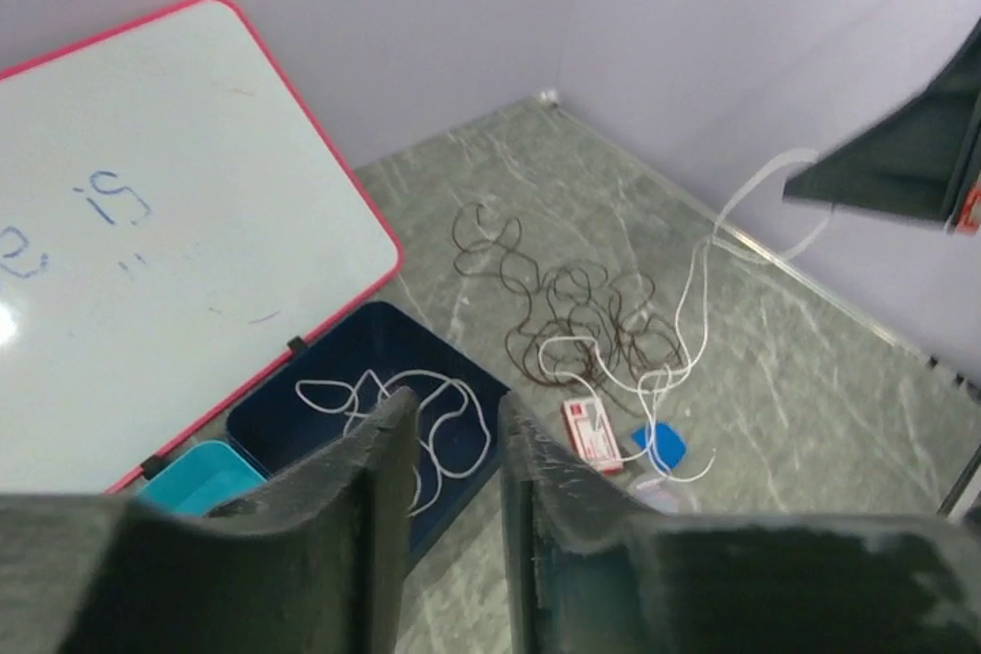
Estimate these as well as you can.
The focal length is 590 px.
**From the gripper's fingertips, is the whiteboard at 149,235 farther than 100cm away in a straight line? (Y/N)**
N.

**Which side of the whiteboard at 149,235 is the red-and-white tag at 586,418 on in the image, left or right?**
right

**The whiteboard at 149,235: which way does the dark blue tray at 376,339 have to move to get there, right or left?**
left

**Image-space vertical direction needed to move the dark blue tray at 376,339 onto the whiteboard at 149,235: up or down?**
up

